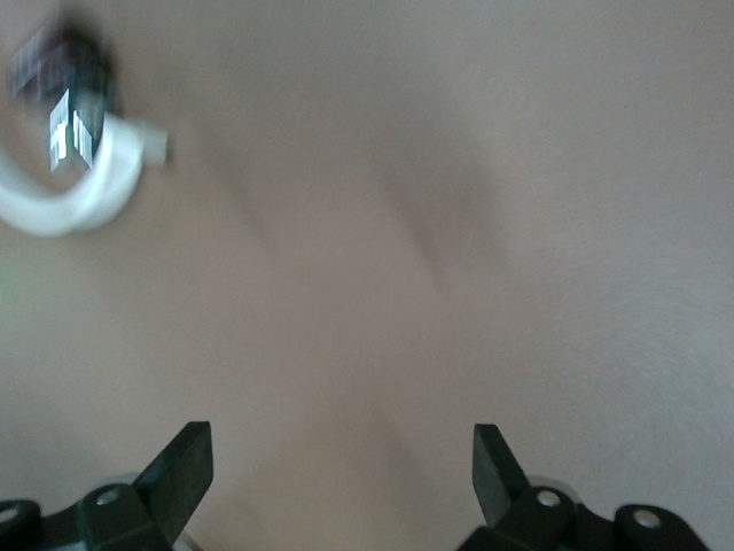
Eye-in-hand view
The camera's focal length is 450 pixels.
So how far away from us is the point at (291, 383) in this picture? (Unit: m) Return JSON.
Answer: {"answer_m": 0.291}
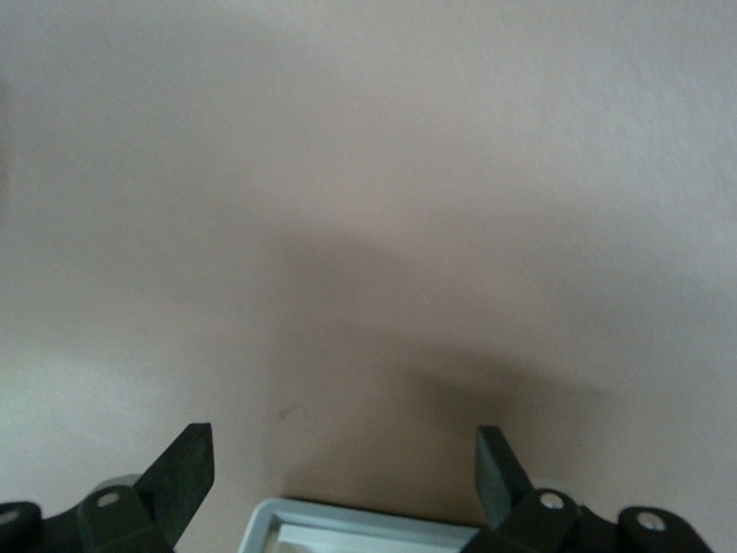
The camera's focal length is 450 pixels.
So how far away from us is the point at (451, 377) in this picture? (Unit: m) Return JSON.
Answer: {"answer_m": 0.270}
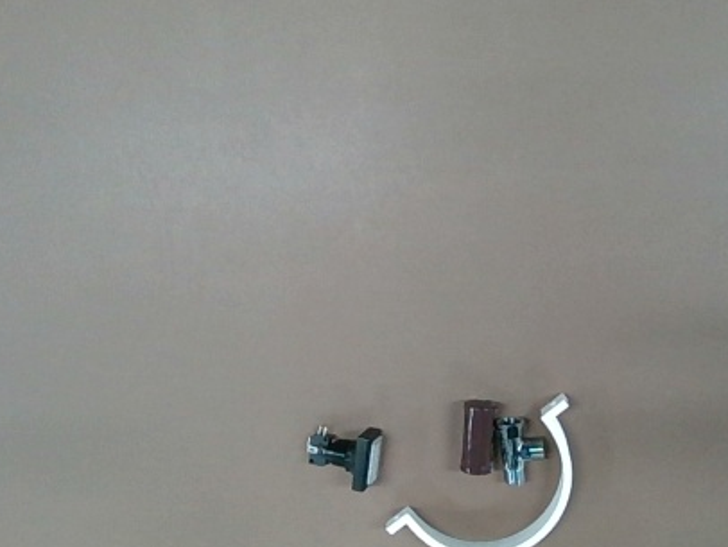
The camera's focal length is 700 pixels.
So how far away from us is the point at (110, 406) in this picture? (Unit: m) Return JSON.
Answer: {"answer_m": 0.663}
